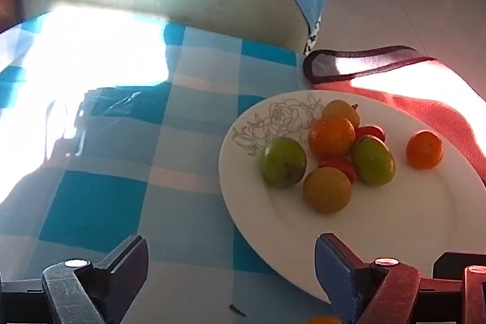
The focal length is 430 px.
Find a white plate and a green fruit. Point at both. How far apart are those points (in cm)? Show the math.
White plate: at (422, 216), depth ~ 27.2 cm
Green fruit: at (282, 162), depth ~ 26.5 cm
Difference in the image plane ~ 10.7 cm
Depth difference = 27.2 - 26.5 = 0.7 cm
Total distance = sqrt(difference in the image plane**2 + depth difference**2) = sqrt(10.7**2 + 0.7**2) = 10.7 cm
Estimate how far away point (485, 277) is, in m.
0.084
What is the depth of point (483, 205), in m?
0.277
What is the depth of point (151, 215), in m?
0.248
